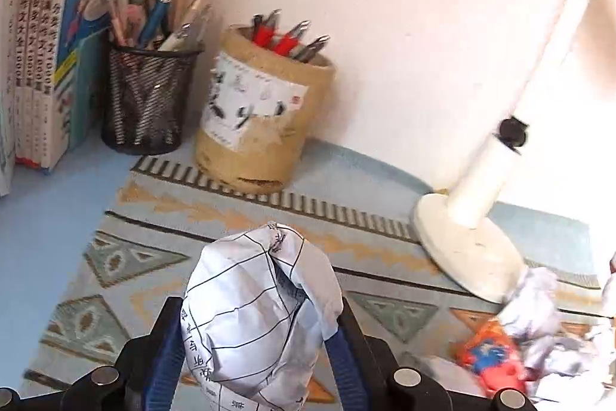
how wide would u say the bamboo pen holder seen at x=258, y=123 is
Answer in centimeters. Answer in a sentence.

A grasp on the bamboo pen holder seen at x=258, y=123 requires a jaw opening of about 8.9 cm.

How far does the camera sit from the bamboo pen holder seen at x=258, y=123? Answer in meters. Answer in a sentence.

In this image, the depth of the bamboo pen holder seen at x=258, y=123 is roughly 0.277 m.

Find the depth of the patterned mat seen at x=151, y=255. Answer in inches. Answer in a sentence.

The patterned mat seen at x=151, y=255 appears at a camera distance of 9.1 in.

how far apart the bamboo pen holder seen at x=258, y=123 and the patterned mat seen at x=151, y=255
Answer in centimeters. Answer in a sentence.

The vector from the bamboo pen holder seen at x=258, y=123 to the patterned mat seen at x=151, y=255 has a length of 12.8 cm.

